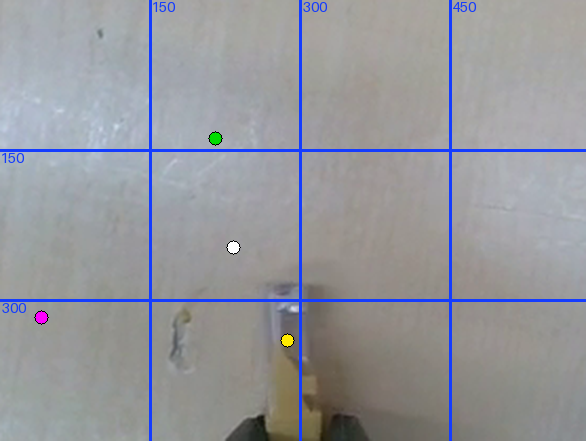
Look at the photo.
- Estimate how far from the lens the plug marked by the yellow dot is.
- 0.146 m
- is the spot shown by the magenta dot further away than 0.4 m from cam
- No
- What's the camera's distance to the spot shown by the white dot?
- 0.151 m
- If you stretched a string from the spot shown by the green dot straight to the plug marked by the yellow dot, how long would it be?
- 0.038 m
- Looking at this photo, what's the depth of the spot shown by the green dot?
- 0.151 m
